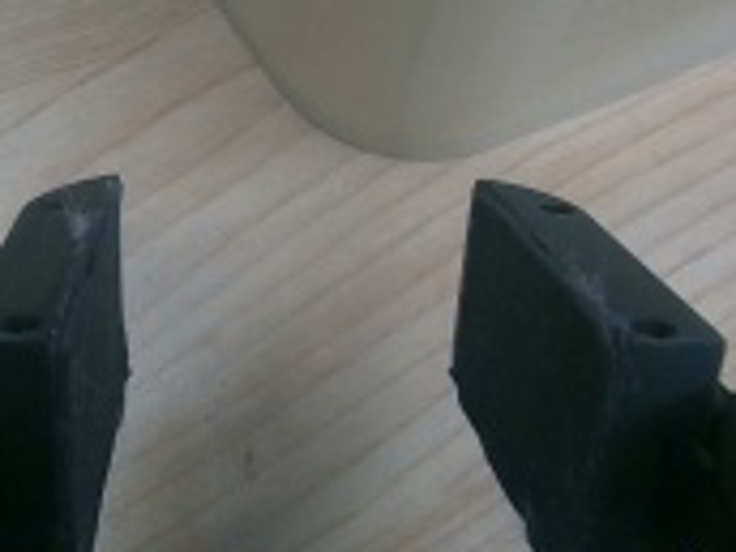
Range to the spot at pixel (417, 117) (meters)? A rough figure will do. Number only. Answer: 0.14
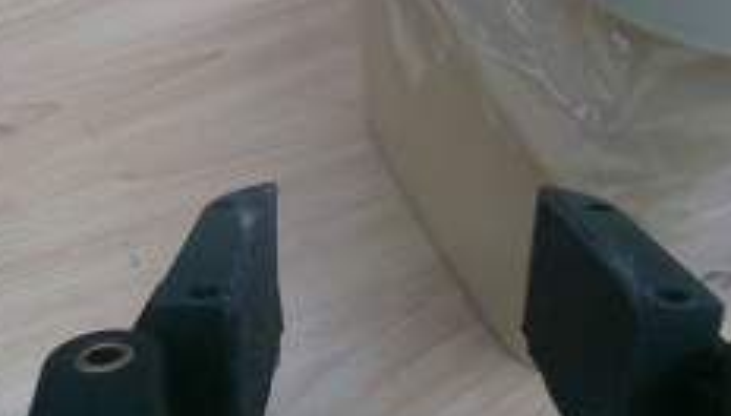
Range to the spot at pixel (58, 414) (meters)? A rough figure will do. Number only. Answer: 0.06
